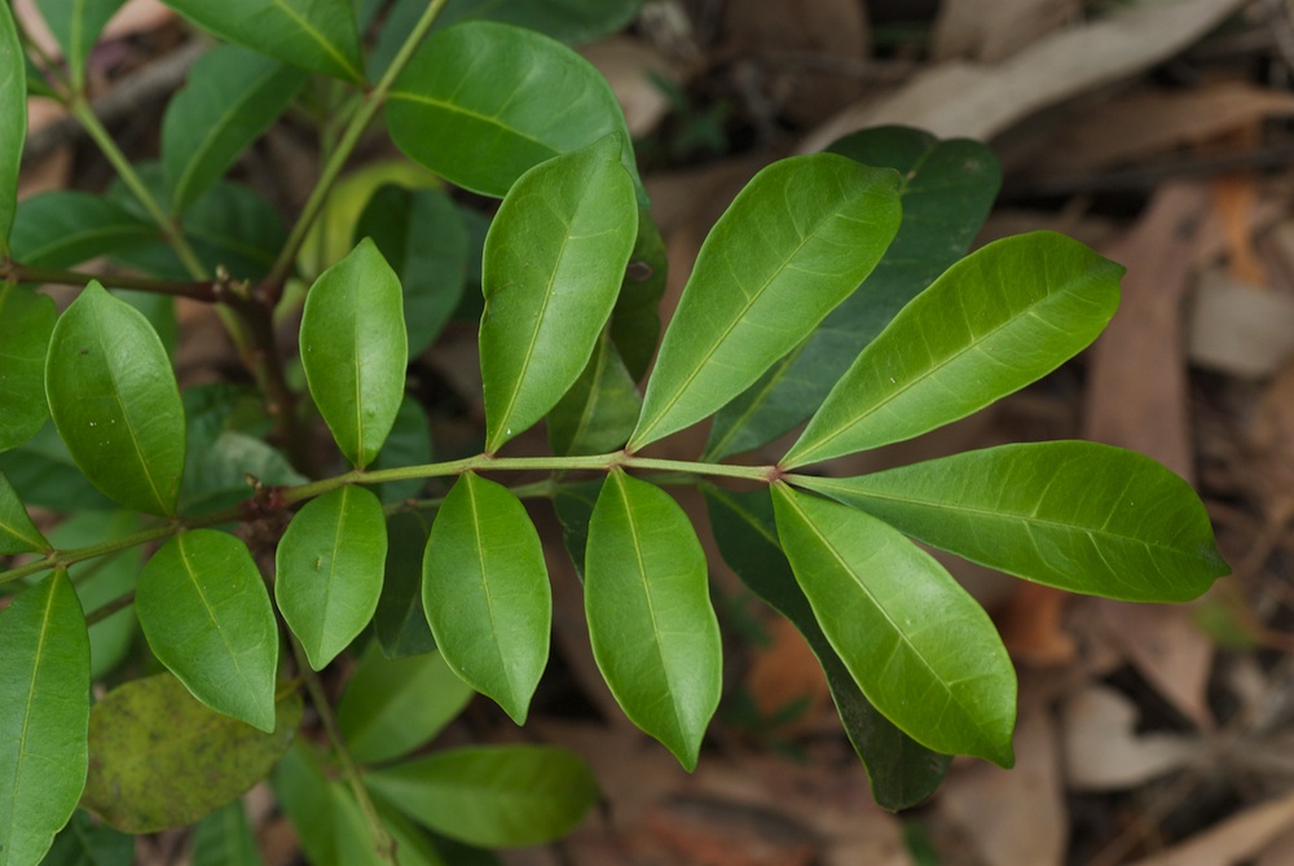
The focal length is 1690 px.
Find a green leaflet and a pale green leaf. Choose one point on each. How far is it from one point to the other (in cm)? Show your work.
Green leaflet: at (1051, 515), depth ≈ 35.5 cm
Pale green leaf: at (550, 281), depth ≈ 37.0 cm
Offset across the image ≈ 11.7 cm
Depth offset = 37.0 − 35.5 = 1.5 cm
Total distance = √(offset across the image² + depth offset²) = √(11.7² + 1.5²) = 11.8 cm
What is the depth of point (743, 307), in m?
0.370
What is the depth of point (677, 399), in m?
0.376
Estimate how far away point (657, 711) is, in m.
0.355
